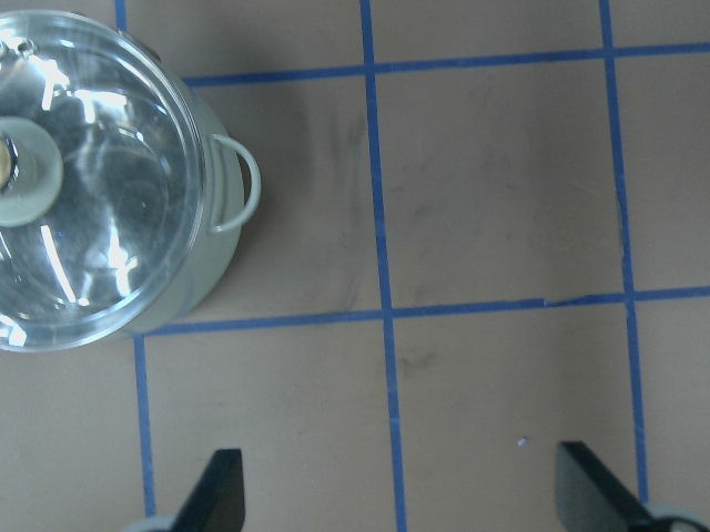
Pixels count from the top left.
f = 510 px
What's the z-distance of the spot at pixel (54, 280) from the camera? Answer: 43.2 cm
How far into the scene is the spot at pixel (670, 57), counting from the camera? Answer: 49.7 cm
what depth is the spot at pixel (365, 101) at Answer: 49.8 cm
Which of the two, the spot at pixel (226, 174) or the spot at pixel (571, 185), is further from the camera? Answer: the spot at pixel (571, 185)
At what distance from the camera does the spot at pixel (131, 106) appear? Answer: 42.6 cm
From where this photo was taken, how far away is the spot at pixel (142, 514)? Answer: 49.9 cm
